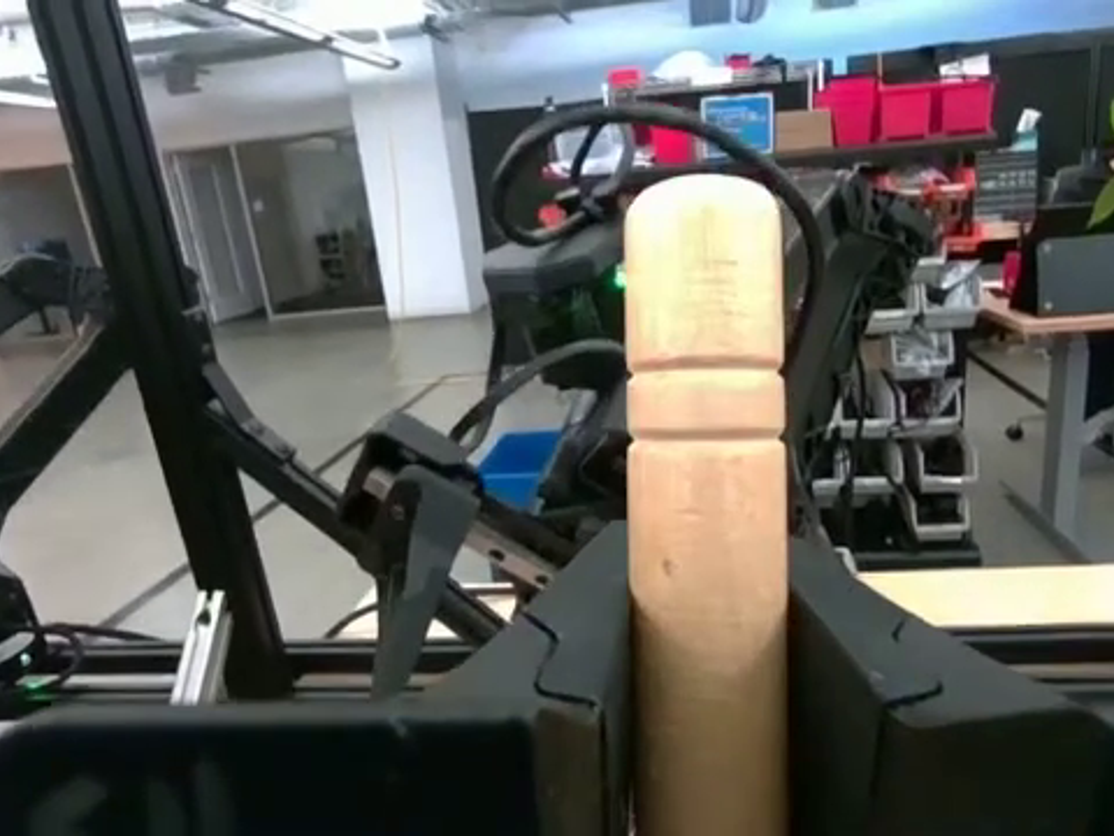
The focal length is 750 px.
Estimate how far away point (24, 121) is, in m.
4.604
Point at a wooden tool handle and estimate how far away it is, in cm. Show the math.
Pixel: (709, 460)
Edge pixels: (629, 506), (784, 504)
Apparent span = √((784 - 629)² + (506 - 504)²) = 155 px
Actual span ≈ 1.6 cm
Distance = focal length × actual span / apparent span = 750 × 1.6 / 155 = 7.7 cm
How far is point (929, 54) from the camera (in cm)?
428.8
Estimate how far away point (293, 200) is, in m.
5.025
